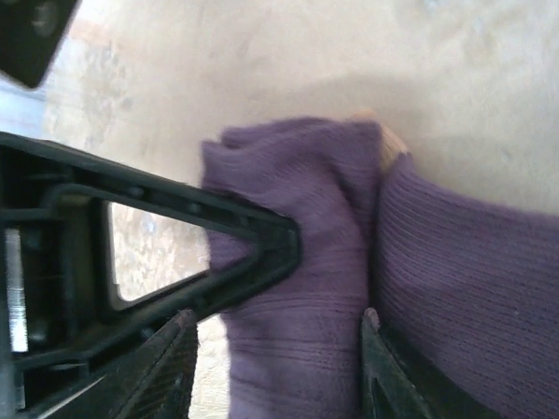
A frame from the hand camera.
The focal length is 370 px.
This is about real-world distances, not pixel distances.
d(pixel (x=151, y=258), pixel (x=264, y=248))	14.9 centimetres
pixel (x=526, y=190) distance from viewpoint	9.2 centimetres
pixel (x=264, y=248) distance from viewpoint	10.2 centimetres
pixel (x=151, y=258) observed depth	22.9 centimetres
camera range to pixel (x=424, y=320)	9.5 centimetres
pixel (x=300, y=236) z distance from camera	10.5 centimetres
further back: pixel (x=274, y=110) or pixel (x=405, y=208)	pixel (x=274, y=110)
